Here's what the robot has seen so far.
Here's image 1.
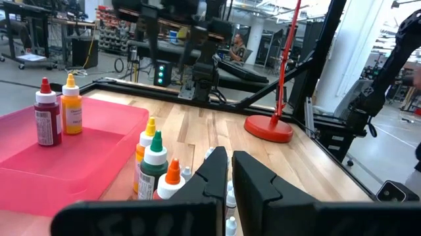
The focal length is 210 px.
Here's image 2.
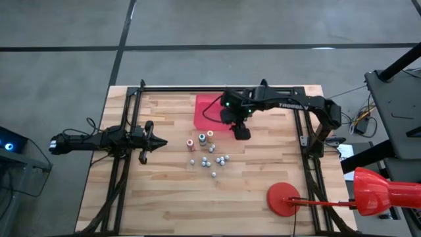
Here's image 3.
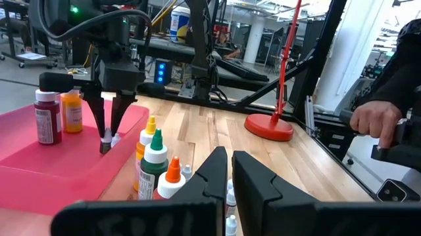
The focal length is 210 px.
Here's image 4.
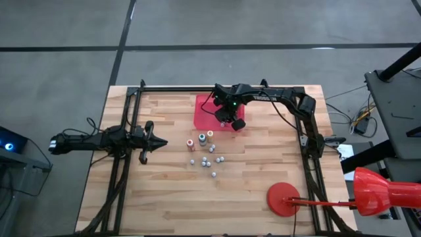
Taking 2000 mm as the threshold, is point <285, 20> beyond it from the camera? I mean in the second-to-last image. yes
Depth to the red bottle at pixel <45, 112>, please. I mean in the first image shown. 369 mm
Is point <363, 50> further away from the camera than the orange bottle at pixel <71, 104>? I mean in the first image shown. yes
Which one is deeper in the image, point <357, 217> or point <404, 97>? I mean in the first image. point <404, 97>
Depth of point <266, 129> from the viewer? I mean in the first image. 597 mm
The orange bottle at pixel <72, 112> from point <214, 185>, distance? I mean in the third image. 460 mm
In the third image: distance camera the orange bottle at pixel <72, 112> 427 mm
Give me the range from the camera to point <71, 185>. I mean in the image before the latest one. 250 mm
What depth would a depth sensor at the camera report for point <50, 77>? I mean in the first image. 3017 mm
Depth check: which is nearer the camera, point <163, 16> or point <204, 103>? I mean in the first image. point <163, 16>
